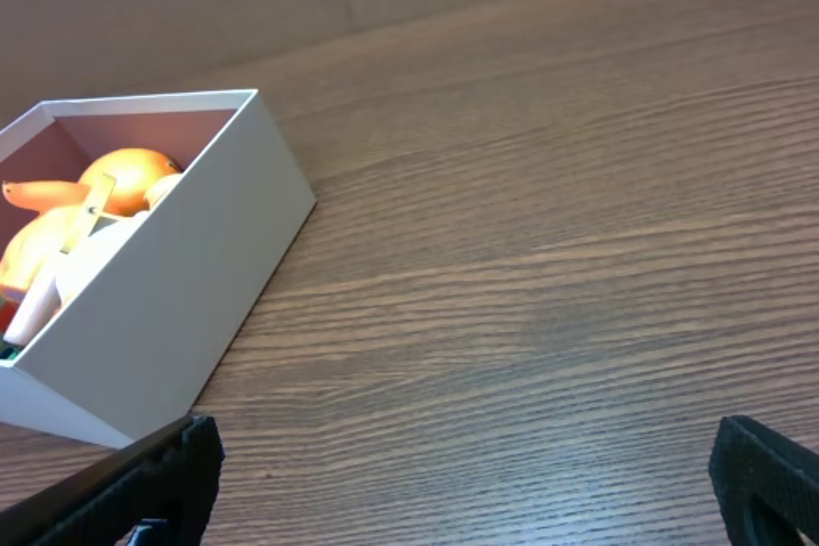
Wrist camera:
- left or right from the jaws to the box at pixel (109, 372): left
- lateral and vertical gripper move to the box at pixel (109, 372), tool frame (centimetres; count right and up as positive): -15.4, -6.9
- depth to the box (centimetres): 22.6
